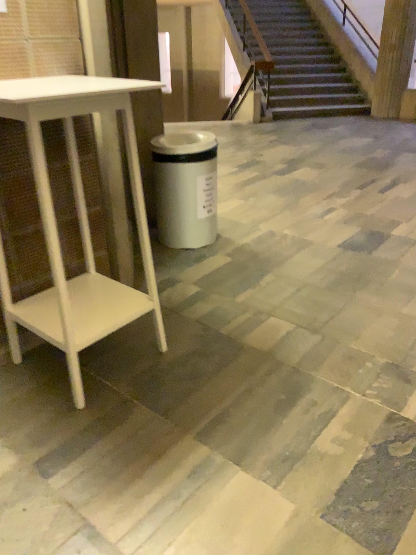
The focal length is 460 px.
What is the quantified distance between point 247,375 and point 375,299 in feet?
3.24

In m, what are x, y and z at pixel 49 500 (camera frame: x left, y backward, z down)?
(0.50, -1.48, 0.73)

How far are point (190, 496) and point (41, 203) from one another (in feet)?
3.50

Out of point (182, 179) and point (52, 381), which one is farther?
point (182, 179)

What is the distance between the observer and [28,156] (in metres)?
1.74

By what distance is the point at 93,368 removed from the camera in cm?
207

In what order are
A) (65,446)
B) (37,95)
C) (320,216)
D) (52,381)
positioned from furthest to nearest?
1. (320,216)
2. (52,381)
3. (65,446)
4. (37,95)

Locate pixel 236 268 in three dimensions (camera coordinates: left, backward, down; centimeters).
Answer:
(-19, -295, -2)

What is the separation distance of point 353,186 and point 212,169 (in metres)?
1.89

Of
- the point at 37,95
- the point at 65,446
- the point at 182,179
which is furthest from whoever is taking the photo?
the point at 182,179

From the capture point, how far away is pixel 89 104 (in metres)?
1.55

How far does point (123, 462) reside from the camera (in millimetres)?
1607

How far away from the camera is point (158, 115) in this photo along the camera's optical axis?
10.8 feet

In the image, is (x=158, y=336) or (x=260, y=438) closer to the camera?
(x=260, y=438)

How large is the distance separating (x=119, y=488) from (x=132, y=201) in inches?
48.9

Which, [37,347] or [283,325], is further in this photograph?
[283,325]

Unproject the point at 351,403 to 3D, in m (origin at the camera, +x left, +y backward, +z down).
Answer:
(-0.58, -1.85, 0.53)

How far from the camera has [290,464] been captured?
159 centimetres

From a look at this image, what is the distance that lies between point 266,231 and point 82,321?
1.95 m

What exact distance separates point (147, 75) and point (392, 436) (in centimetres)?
269

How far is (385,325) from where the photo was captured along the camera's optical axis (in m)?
2.34

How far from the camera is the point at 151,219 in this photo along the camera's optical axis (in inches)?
139

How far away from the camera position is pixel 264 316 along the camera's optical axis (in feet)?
8.00
